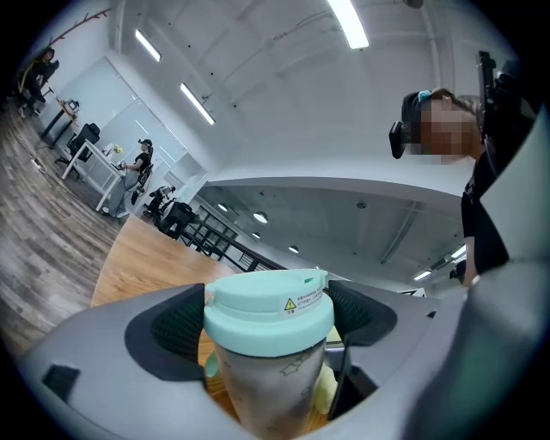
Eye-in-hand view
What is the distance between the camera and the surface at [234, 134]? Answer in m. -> 3.43 meters
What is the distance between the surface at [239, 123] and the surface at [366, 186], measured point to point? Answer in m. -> 3.49 meters
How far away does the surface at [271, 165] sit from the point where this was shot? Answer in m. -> 2.33 meters
